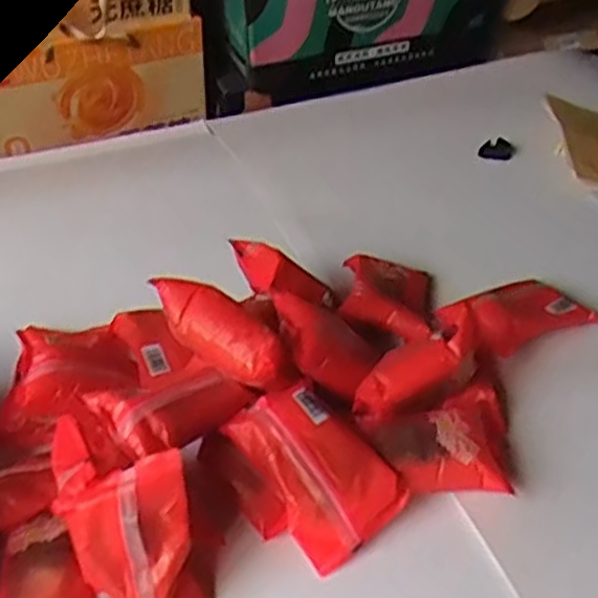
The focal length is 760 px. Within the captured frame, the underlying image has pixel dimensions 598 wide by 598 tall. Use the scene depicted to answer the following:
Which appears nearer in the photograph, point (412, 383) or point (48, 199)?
point (412, 383)

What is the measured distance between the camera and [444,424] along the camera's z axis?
1.941 feet

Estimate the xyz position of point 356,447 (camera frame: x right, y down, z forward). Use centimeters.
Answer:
(4.3, 11.1, 57.0)

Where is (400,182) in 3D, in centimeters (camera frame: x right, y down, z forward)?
(16.2, -18.6, 121.3)

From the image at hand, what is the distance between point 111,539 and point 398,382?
0.776ft

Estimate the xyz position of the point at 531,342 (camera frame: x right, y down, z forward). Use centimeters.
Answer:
(22.0, 4.2, 72.4)

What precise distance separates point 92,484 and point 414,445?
9.35 inches

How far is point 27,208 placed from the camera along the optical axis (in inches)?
39.43

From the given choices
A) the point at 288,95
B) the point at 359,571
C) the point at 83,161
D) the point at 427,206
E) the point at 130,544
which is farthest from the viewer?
the point at 288,95

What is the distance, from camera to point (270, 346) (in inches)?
22.54

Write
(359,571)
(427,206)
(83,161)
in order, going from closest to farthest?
(359,571), (83,161), (427,206)

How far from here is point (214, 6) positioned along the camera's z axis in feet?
4.300

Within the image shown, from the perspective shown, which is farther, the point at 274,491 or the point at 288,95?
the point at 288,95

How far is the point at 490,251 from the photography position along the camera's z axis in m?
1.186

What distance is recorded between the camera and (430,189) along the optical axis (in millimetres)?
1179

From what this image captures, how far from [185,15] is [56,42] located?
8.63 inches

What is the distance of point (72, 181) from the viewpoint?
1001 millimetres

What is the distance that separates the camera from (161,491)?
494 mm

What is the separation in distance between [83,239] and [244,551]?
54.4 cm

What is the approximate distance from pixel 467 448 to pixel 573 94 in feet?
2.398

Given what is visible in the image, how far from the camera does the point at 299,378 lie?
0.621 meters

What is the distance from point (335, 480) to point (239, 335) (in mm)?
129
